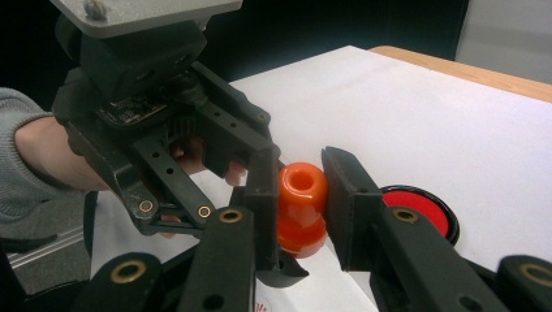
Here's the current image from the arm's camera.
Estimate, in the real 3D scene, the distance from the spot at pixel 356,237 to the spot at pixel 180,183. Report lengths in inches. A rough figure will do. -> 4 inches
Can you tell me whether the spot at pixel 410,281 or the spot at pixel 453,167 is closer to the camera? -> the spot at pixel 410,281
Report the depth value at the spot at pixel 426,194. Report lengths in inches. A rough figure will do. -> 9 inches
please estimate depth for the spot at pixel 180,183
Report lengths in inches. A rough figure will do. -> 5 inches
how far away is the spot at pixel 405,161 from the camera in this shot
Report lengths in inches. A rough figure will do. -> 11 inches
